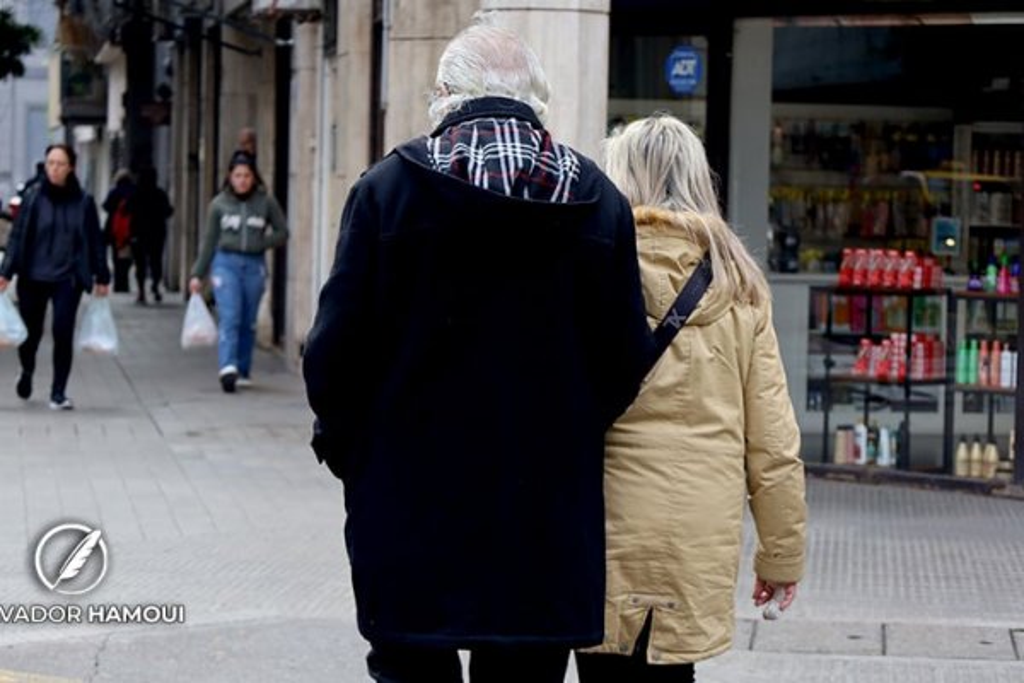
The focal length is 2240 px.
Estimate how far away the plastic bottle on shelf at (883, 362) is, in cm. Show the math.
Edges: (883, 339), (882, 380)
Physical span: about 21.3 cm
Span in pixels = sqrt((883 - 882)^2 + (380 - 339)^2) = 41 px
Depth = focal length * physical span / span in pixels = 2240 * 21.3 / 41 = 1163.7 cm
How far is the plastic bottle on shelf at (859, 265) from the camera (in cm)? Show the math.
Edges: (862, 248), (859, 286)
Physical span: about 19.8 cm
Span in pixels = sqrt((862 - 859)^2 + (286 - 248)^2) = 38 px
Depth = focal length * physical span / span in pixels = 2240 * 19.8 / 38 = 1167.2 cm
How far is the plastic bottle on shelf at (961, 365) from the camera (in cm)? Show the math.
Edges: (961, 339), (961, 384)
Physical span: about 22.8 cm
Span in pixels = 384 - 339 = 45 px
Depth = focal length * physical span / span in pixels = 2240 * 22.8 / 45 = 1134.9 cm
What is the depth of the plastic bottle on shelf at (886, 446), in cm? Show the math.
Edges: (887, 427), (885, 467)
Physical span: about 21.0 cm
Span in pixels = sqrt((887 - 885)^2 + (467 - 427)^2) = 40 px
Depth = focal length * physical span / span in pixels = 2240 * 21.0 / 40 = 1176.0 cm
